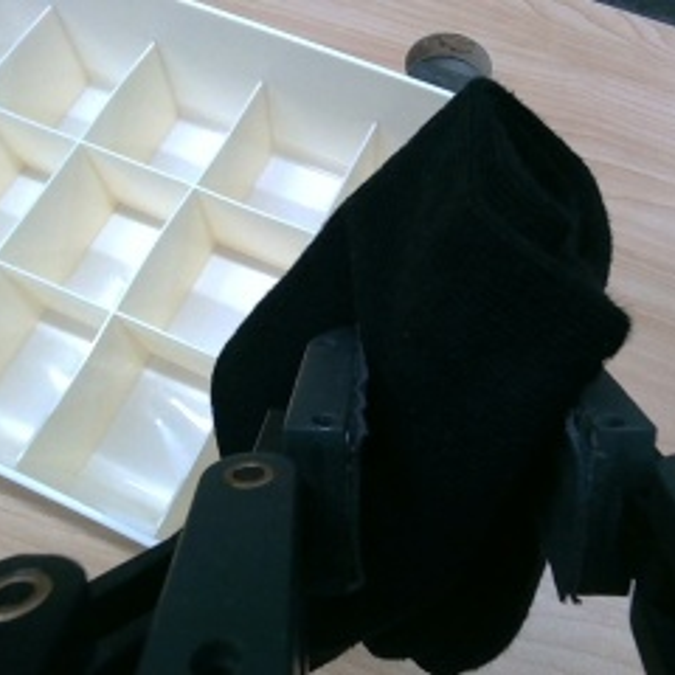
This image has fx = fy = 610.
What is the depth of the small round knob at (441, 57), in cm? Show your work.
Actual size ≈ 4.9 cm
Endpoints: (412, 46), (491, 76)
Apparent size = √((491 - 412)² + (76 - 46)²) = 85 px
Depth = focal length · actual size / apparent size = 610 · 4.9 / 85 = 35.2 cm
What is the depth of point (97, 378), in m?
0.24
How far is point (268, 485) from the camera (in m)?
0.07
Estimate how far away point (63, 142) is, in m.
0.27
